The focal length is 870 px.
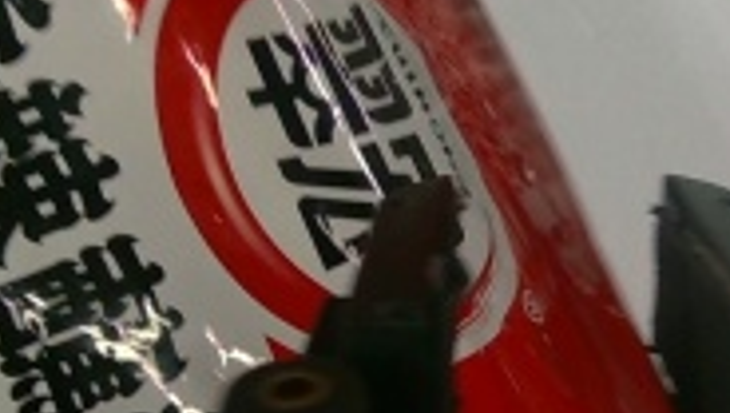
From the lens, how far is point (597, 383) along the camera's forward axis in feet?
0.40

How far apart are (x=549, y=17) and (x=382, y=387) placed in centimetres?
8.9

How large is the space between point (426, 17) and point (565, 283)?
1.92 inches

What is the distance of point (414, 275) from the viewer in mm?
85

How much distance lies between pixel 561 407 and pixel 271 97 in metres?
0.07

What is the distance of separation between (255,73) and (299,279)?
0.03 m

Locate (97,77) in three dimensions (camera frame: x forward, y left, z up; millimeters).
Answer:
(147, 42, 21)

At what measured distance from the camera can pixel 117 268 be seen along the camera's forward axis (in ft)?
0.47

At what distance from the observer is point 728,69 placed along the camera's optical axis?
140 millimetres

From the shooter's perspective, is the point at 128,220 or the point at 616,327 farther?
the point at 128,220

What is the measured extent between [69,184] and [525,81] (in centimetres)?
7.6

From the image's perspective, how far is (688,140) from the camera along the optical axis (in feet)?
0.46

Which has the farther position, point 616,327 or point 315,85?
point 315,85

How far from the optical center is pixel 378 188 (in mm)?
142

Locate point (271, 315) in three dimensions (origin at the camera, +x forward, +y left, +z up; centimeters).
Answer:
(14.2, 1.4, -1.7)

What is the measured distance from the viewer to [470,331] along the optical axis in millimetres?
122

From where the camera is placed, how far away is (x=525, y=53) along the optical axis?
5.70 inches

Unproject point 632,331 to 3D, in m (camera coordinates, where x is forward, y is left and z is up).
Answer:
(0.121, -0.039, -0.018)

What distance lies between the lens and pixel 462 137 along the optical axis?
0.13 m
